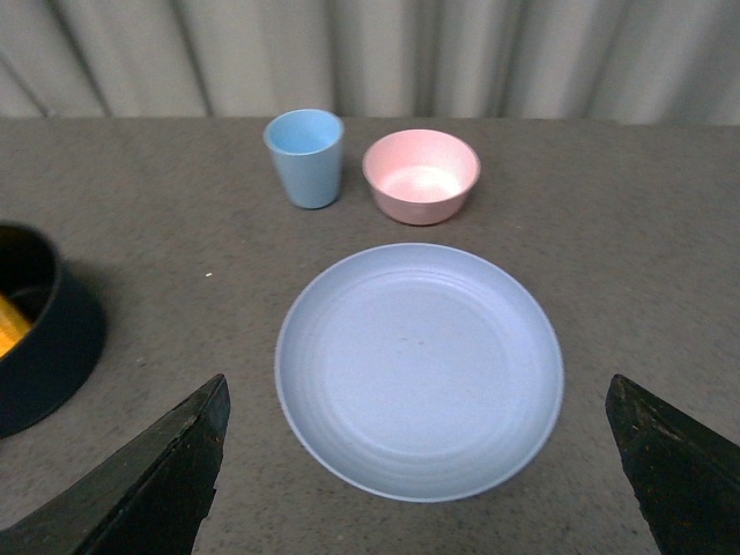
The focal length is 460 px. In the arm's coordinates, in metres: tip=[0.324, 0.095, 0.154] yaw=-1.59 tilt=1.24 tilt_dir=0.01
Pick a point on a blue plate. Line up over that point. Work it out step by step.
Blue plate: pixel (419, 368)
Spot straight below the gripper: below the image
Offset right in the image ≈ 0.017 m
Offset up in the image ≈ 0.145 m
Image right, in the arm's axes = (cos(yaw), sin(yaw)) = (cos(-1.59), sin(-1.59)) = (-0.019, -1.000)
Image up, in the arm's axes = (-sin(yaw), cos(yaw)) = (1.000, -0.019)
Move = offset right × image right + offset up × image up = 0.017 × (-0.019, -1.000) + 0.145 × (1.000, -0.019) = (0.145, -0.020) m
New position = tip + move = (0.324, 0.095) + (0.145, -0.020) = (0.469, 0.075) m
Length of the move = √(0.145² + (-0.020)²) = 0.146 m
Lined up before the move (within 0.02 m)? 0.146 ≥ 0.02, so no
